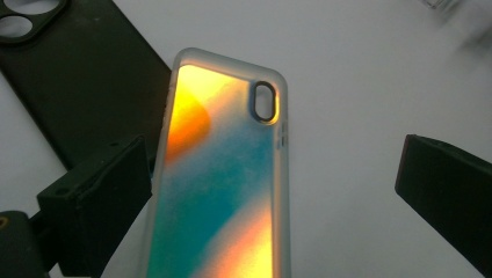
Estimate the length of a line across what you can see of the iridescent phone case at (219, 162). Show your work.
Real span ≈ 8.1 cm
Opposite edges: (157, 162), (288, 162)
Apparent span = 288 - 157 = 131 px
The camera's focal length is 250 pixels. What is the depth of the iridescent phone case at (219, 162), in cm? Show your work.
Distance = focal length · real span / apparent span = 250 · 8.1 / 131 = 15.5 cm
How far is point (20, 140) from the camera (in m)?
0.13
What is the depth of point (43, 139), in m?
0.13
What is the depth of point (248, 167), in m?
0.15
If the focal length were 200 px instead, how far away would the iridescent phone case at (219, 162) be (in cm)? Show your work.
Distance = focal length · real span / apparent span = 200 · 8.1 / 131 = 12.4 cm
